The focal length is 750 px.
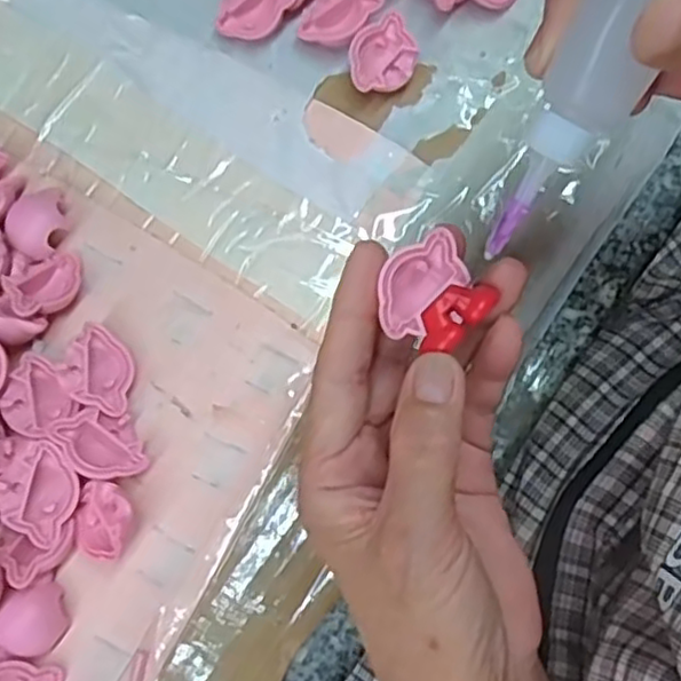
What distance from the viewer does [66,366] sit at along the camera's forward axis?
0.955ft

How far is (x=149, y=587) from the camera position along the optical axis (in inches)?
11.45

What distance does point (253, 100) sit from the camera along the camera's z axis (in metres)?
0.333

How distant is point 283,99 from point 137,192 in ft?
0.251

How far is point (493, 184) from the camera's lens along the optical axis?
325 millimetres

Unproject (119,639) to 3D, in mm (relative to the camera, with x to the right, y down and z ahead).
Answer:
(-85, 115, 287)

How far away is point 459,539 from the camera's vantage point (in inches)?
8.53

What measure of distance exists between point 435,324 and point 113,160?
0.179 meters

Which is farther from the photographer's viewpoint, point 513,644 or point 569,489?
point 569,489

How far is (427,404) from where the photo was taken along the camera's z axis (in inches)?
8.60

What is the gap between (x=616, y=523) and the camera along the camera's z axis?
1.058 ft

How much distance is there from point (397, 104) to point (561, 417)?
172 mm

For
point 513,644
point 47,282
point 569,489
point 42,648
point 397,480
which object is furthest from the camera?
point 569,489

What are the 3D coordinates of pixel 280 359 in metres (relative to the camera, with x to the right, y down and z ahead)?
(-0.025, 0.008, 0.309)

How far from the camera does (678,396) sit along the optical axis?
0.341 m

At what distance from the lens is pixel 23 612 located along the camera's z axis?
28.1 centimetres

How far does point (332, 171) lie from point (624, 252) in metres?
0.131

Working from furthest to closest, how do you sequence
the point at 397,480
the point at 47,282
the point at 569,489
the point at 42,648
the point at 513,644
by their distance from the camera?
the point at 569,489
the point at 47,282
the point at 42,648
the point at 513,644
the point at 397,480

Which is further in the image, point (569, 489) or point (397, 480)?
point (569, 489)

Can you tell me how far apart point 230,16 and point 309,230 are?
0.105 m

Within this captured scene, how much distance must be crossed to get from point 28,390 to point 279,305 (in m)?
0.106

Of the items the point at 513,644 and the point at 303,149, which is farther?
the point at 303,149

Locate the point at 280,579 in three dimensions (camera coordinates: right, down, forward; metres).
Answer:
(-0.023, 0.093, 0.291)
